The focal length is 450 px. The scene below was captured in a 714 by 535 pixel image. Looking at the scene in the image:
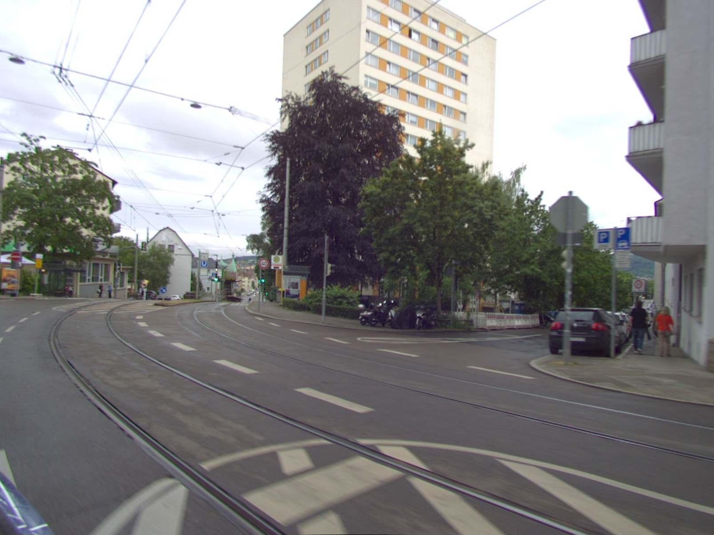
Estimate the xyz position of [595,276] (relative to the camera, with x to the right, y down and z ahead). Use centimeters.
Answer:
(2689, 98, 5026)

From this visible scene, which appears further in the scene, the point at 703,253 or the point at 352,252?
the point at 352,252

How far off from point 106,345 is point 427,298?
16355 mm

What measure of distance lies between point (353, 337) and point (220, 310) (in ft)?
36.2

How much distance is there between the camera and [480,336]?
18.0 meters

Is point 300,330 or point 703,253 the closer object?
point 703,253

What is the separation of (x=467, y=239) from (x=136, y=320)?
15187 millimetres

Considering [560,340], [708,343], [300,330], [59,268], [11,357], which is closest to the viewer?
[11,357]

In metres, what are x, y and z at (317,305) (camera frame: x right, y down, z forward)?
(-2.33, 2.19, 26.71)

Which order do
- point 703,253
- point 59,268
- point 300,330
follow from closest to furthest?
point 703,253 → point 300,330 → point 59,268

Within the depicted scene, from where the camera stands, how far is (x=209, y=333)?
1323cm

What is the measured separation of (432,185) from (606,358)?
12.9 meters

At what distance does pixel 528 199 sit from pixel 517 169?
17218mm

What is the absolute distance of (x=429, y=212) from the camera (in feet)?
69.1

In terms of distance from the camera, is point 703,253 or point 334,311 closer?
point 703,253

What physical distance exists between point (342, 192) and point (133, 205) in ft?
56.8

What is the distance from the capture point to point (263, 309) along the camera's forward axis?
24.9 metres

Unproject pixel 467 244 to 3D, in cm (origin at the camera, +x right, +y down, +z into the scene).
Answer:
(546, -112, 2199)

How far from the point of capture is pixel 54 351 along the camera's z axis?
8992mm

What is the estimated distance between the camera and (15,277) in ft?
99.3

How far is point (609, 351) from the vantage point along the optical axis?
1328cm

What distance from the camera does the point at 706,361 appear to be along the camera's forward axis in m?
10.6

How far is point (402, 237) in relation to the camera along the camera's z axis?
22818 mm
